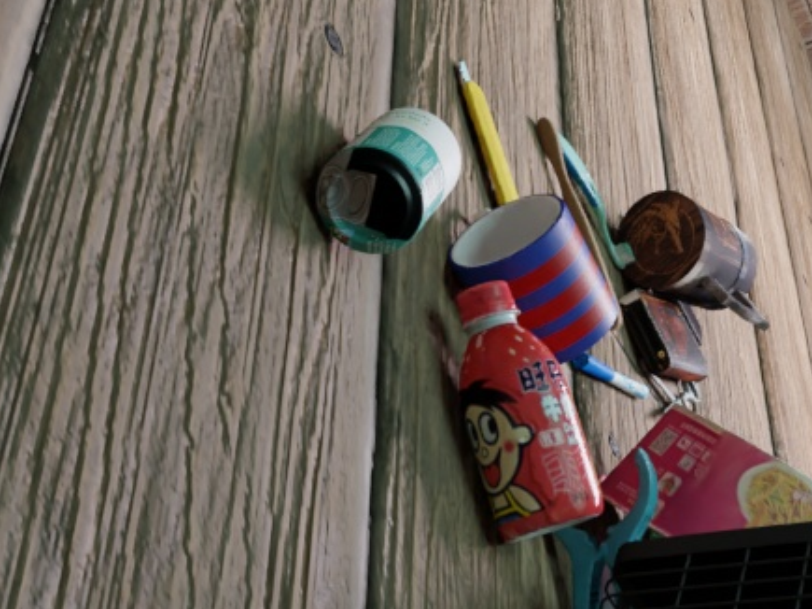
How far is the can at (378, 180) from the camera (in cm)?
87.1
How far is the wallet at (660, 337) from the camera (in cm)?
137.8
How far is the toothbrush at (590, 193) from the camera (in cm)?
132.3
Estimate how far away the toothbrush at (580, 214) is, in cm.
126.4
